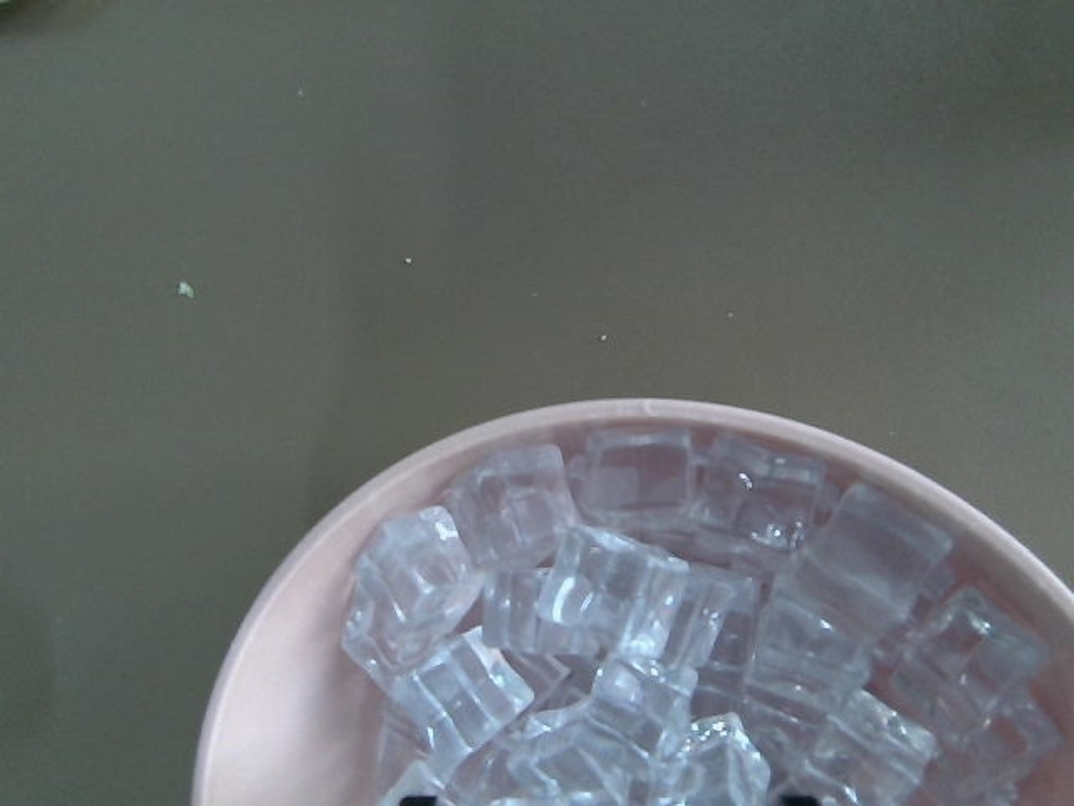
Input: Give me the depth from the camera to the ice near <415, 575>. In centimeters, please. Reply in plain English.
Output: 17.6 centimetres from the camera.
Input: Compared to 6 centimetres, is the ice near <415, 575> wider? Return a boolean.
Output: False
